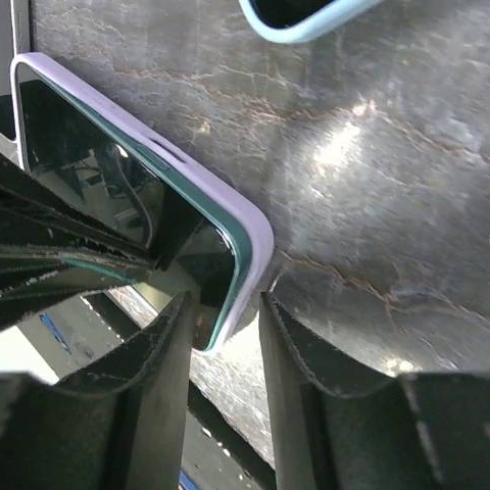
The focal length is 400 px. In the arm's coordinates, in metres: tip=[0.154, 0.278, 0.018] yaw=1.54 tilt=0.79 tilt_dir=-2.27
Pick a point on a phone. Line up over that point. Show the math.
Phone: at (113, 168)
Going straight down, the gripper lands at: (227, 301)
Error right in the picture ≈ -0.057 m
Error up in the picture ≈ 0.042 m
Picture right, in the arm's axes = (cos(yaw), sin(yaw)) = (cos(1.54), sin(1.54)) = (0.031, 1.000)
Picture up, in the arm's axes = (-sin(yaw), cos(yaw)) = (-1.000, 0.031)
Move = error right * picture right + error up * picture up = -0.057 * (0.031, 1.000) + 0.042 * (-1.000, 0.031) = (-0.044, -0.056) m
New position = tip + move = (0.154, 0.278) + (-0.044, -0.056) = (0.110, 0.222) m
Length of the move = sqrt((-0.044)^2 + (-0.056)^2) = 0.071 m
Lined up to begin with (within 0.02 m)? 0.071 >= 0.02, so no
